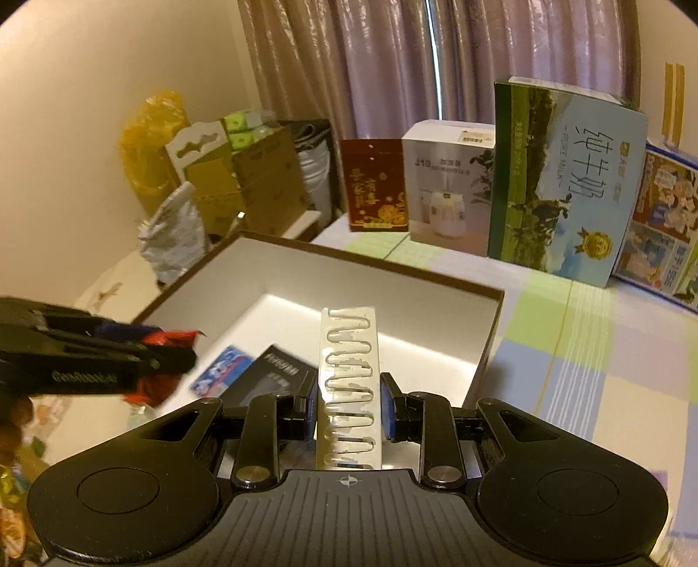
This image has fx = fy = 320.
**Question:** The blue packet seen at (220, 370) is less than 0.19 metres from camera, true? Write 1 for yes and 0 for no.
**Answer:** 0

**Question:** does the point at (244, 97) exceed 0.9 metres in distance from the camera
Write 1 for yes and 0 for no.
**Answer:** 1

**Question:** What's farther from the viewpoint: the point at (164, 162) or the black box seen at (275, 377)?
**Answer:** point at (164, 162)

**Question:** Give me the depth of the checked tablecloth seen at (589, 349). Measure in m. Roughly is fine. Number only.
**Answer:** 0.32

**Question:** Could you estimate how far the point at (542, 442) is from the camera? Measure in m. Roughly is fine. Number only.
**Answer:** 0.06

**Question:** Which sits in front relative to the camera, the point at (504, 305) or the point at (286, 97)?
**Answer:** point at (504, 305)

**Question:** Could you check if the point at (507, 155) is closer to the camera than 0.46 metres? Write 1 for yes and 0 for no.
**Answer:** 1

